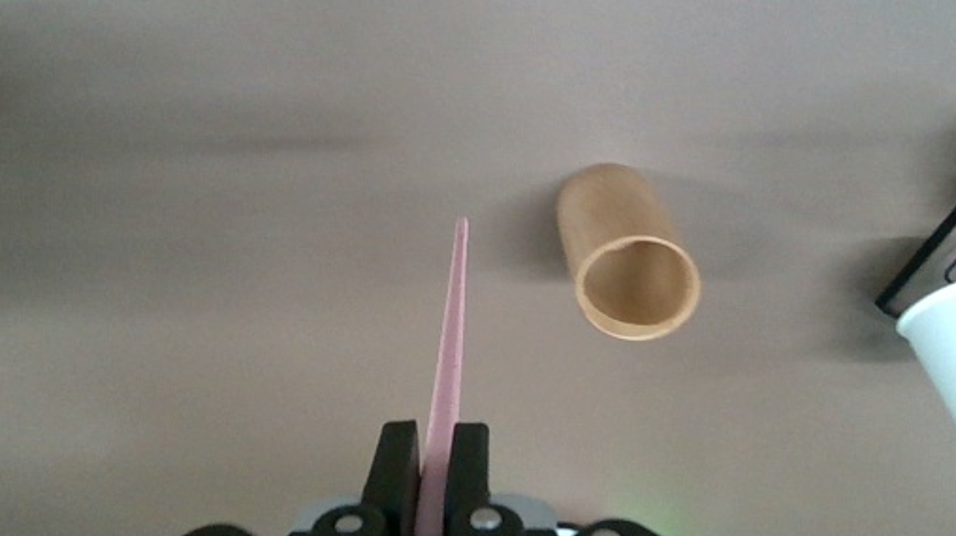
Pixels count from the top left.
Operator: How far should the jaws open to grab the tan wooden cup located at 637,283?
Robot: 76 mm
Operator: Guess how far the tan wooden cup located at 637,283 is from the lens.
Robot: 534 mm
